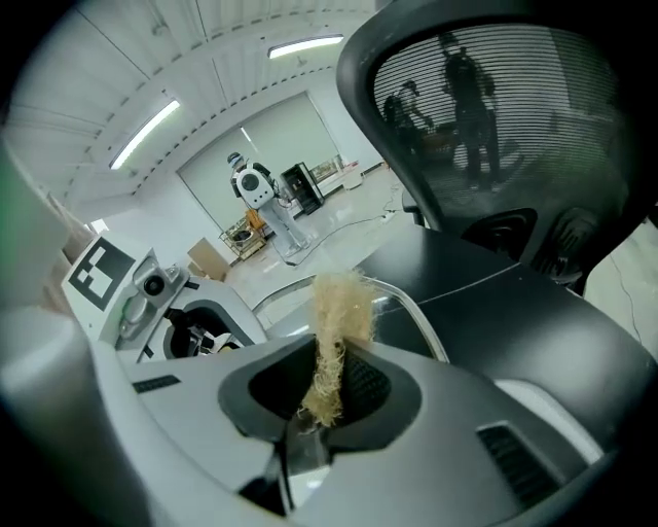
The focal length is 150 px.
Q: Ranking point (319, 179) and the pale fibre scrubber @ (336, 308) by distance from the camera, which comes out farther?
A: point (319, 179)
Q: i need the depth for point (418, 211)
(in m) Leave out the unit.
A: 0.41
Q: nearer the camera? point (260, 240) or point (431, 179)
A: point (431, 179)
